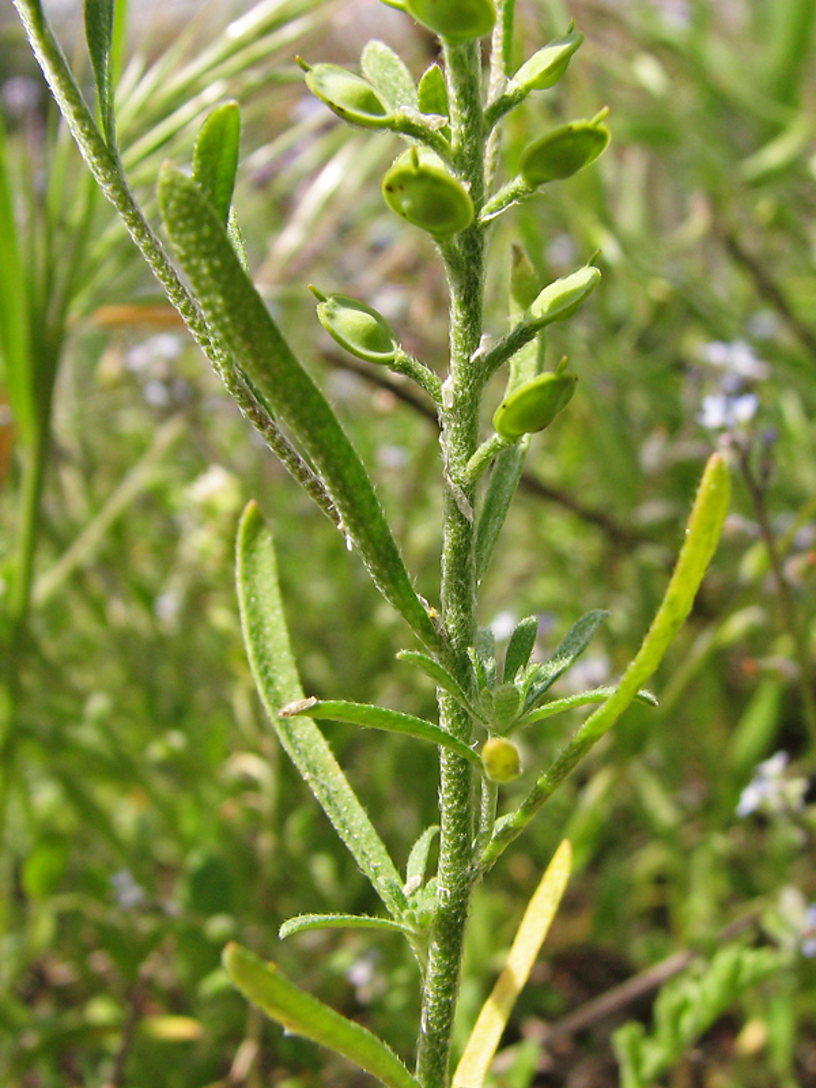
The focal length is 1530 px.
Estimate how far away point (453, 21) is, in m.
0.06
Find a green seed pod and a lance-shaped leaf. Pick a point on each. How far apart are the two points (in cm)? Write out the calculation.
Green seed pod: at (427, 193), depth ≈ 6.3 cm
Lance-shaped leaf: at (282, 385), depth ≈ 6.5 cm
Difference across the image ≈ 1.0 cm
Depth difference = 6.5 - 6.3 = 0.2 cm
Total distance = sqrt(difference across the image^2 + depth difference^2) = sqrt(1.0^2 + 0.2^2) = 1.0 cm
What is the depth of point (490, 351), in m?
0.07
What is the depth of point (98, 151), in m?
0.07
